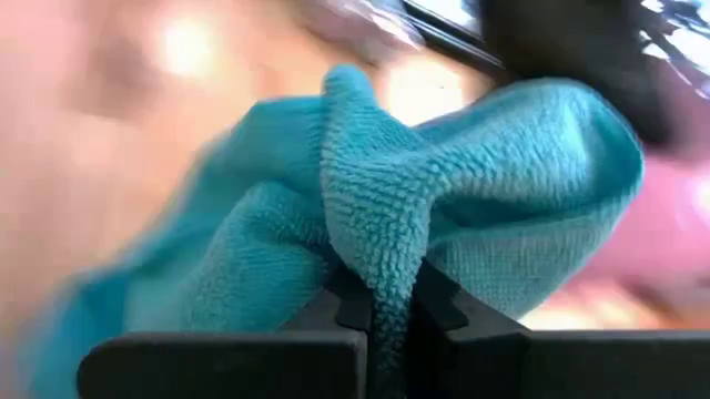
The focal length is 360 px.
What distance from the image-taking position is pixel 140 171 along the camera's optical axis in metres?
0.218

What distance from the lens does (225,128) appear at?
0.878 ft

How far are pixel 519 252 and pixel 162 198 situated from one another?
0.201 meters

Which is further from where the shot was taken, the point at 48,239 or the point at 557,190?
the point at 48,239

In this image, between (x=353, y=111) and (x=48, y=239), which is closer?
(x=353, y=111)

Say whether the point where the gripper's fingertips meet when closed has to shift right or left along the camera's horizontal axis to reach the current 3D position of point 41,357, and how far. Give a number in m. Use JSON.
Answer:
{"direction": "left", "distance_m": 0.144}

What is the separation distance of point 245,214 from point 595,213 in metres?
0.093

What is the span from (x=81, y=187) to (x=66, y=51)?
106mm

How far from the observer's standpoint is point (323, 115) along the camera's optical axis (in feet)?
0.323

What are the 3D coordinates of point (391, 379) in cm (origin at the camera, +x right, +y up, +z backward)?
(0.8, -3.9, -7.8)

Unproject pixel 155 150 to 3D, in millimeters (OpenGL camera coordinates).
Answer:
(-127, 33, -230)

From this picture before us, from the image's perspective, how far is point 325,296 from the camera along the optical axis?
7.1 centimetres

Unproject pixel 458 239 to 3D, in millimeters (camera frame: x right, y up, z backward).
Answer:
(27, -10, -93)

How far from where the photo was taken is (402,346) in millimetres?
78

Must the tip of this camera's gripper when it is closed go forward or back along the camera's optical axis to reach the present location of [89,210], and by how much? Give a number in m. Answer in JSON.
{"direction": "forward", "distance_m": 0.084}

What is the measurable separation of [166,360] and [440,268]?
7.1cm

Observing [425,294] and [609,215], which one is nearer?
[425,294]

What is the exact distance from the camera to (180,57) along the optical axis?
281 millimetres

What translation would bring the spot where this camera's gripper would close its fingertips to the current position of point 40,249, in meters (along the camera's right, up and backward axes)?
(-0.163, -0.005, -0.064)

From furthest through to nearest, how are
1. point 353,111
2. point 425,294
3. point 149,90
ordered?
point 149,90 > point 353,111 > point 425,294

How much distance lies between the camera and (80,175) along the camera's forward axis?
199mm

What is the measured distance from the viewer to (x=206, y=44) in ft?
0.992

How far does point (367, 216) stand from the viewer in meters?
0.078

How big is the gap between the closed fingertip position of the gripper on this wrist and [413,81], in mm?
386

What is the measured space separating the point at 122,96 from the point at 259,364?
26.4cm

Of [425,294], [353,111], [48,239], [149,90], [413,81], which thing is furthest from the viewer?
[413,81]
